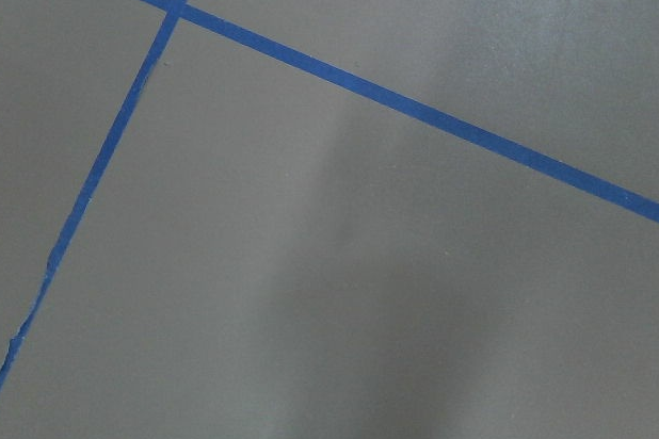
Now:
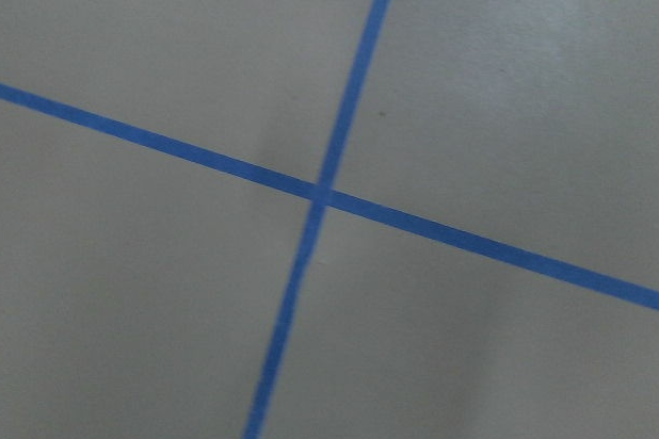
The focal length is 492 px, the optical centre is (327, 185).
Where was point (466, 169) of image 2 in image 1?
out of view
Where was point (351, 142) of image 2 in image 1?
out of view
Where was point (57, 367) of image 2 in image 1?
out of view
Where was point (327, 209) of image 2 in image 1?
[179, 20]
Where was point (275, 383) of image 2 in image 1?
[111, 158]
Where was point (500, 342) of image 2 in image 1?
[298, 145]
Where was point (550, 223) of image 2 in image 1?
[358, 50]
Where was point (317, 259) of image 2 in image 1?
[163, 60]
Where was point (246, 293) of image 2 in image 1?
[101, 83]
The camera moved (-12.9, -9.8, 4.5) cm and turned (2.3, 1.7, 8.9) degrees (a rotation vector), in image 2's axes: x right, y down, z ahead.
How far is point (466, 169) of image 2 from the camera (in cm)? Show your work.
Match in image 1: out of view, so can't triangulate
Depth ≈ 28.9 cm
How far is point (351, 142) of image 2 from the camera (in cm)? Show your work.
Match in image 1: out of view, so can't triangulate
Depth ≈ 30.0 cm
